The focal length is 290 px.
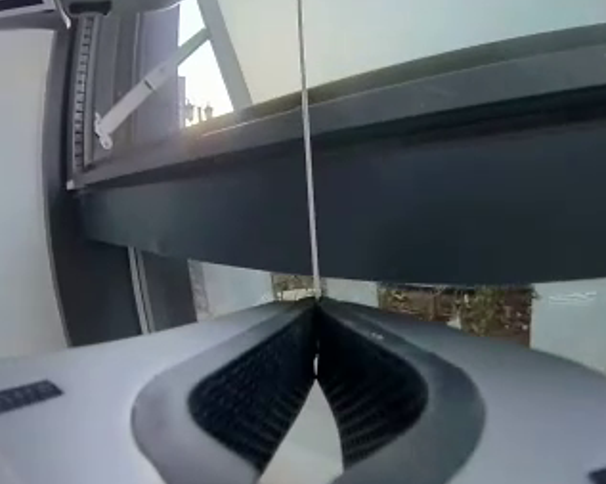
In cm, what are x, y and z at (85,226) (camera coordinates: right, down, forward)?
(-31.2, -0.5, 37.1)

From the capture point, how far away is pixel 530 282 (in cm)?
10.3

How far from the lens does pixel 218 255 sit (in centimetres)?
20.4

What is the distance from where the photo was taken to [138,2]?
3.80 inches

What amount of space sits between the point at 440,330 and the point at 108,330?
0.506m

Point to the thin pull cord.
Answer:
(306, 119)

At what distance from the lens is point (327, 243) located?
15.2 centimetres

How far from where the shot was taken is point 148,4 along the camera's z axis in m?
0.100

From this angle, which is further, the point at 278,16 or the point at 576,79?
the point at 278,16

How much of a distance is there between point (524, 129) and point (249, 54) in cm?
56.1

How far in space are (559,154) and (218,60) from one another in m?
0.596

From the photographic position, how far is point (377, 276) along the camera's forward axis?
14.1cm

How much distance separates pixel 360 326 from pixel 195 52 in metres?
0.602

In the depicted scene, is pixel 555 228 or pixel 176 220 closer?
pixel 555 228

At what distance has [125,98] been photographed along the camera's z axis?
0.385 meters

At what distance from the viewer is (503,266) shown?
108mm

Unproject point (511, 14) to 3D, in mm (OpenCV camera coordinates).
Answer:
(300, -301, 263)

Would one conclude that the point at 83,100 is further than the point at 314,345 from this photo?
Yes
